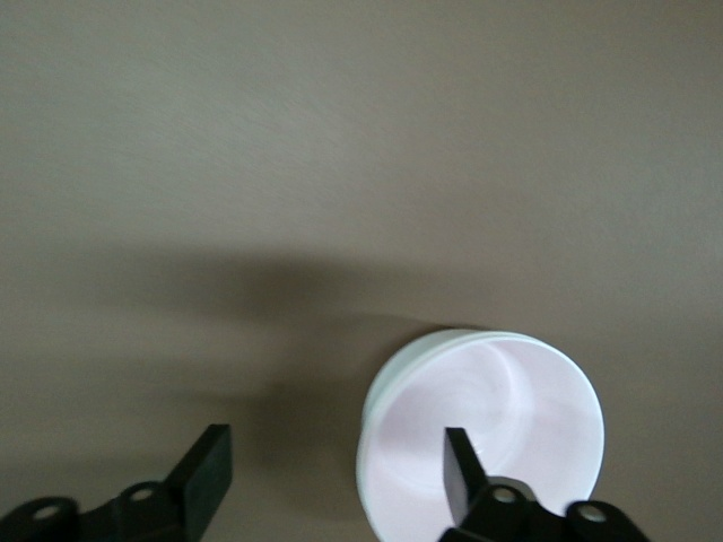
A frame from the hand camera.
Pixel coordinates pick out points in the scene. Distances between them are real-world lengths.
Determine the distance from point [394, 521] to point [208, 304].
About 5.3 in, straight-line.

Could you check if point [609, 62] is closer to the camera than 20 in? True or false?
True

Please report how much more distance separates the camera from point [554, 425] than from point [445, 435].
My estimate is 3.0 in.

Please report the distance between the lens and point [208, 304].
Point [208, 304] sits about 8.3 in away.

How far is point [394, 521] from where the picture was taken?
Point [394, 521] sits about 8.1 in away.

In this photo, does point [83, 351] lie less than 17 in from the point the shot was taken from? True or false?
True

